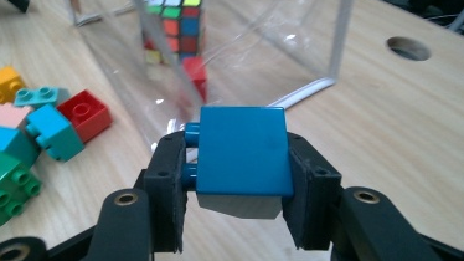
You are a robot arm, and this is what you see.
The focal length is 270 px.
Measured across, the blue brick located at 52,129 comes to 0.026 meters.
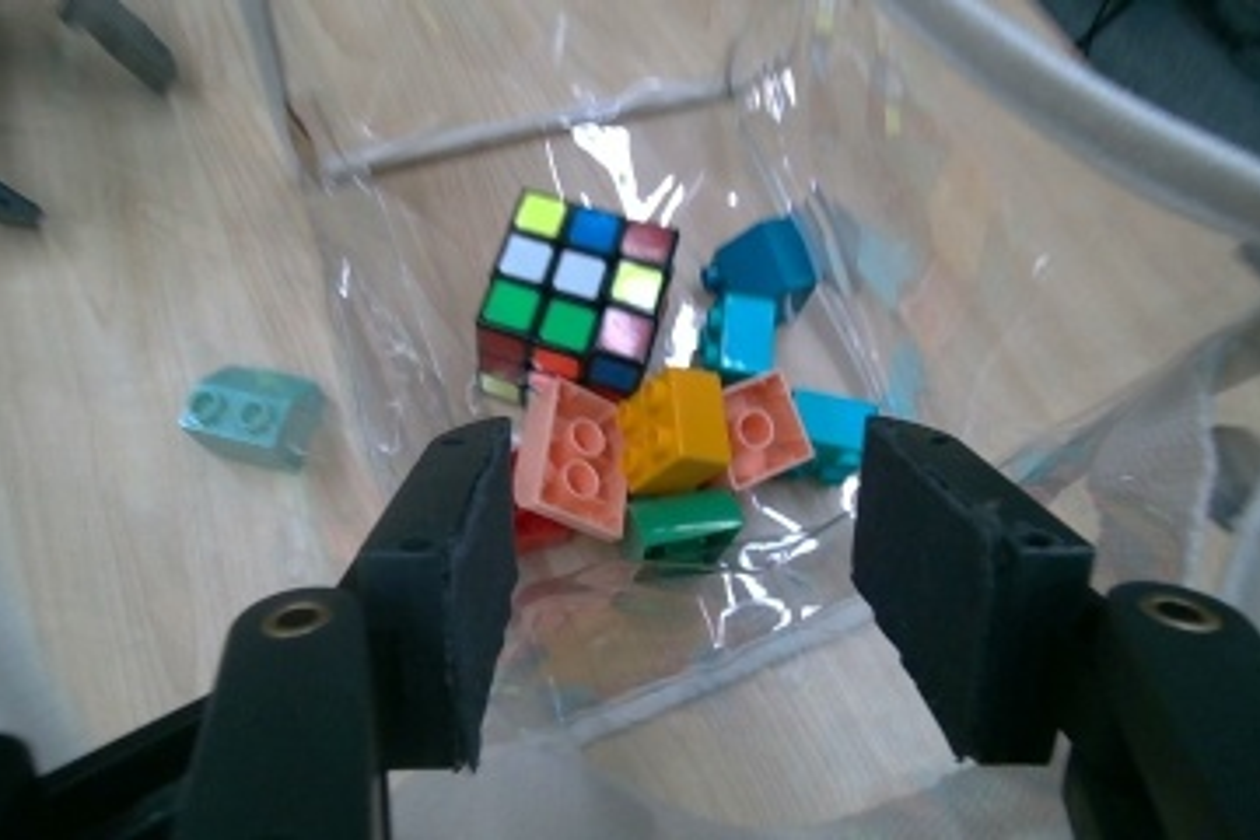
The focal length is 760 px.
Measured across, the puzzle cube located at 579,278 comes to 0.054 meters.
